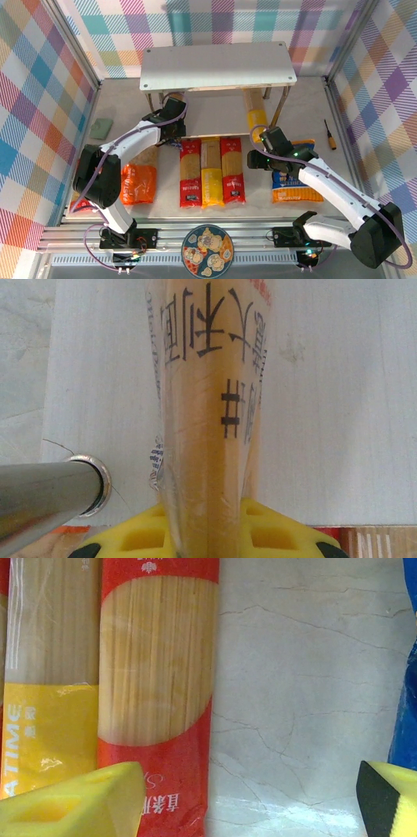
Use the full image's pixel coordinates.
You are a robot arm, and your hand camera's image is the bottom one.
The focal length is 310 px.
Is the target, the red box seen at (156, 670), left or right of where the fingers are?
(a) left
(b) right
a
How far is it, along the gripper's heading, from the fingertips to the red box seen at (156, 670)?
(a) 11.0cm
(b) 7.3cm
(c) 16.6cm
a
